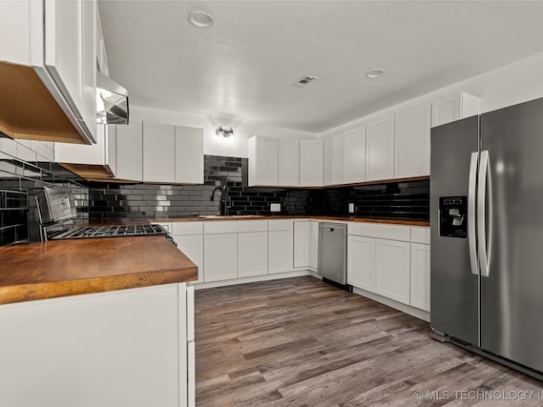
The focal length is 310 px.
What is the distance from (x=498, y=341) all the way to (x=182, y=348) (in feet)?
6.87

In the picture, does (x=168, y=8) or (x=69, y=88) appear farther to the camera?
(x=168, y=8)

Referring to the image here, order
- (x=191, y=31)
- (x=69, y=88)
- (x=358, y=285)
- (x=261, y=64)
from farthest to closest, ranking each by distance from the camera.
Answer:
1. (x=358, y=285)
2. (x=261, y=64)
3. (x=191, y=31)
4. (x=69, y=88)

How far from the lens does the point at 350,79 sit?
3.12 metres

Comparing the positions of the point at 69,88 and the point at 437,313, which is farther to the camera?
the point at 437,313

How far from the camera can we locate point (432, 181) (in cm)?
246

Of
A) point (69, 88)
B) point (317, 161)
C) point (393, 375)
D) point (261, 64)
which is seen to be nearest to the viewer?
point (69, 88)

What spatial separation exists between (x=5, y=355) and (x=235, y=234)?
3253mm

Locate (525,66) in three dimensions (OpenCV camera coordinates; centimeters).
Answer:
(221, -120, 257)

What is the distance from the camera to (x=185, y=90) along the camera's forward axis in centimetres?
346

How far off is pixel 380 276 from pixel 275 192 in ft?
7.49

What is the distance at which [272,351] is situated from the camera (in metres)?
2.25

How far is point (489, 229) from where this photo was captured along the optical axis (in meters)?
2.01

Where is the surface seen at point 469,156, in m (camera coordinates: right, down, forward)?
(1.44, -0.34, 2.16)

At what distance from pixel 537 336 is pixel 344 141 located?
3053 millimetres

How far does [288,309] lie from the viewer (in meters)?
3.11

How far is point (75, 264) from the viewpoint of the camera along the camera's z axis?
1.01 m

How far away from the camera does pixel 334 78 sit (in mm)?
3106

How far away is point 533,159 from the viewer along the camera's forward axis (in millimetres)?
1809

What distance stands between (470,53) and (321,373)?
2794 millimetres

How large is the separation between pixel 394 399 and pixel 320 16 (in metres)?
2.43

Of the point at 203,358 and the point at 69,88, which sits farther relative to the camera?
the point at 203,358

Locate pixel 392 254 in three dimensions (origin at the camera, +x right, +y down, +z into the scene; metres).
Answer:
(1.24, 0.53, 3.08)
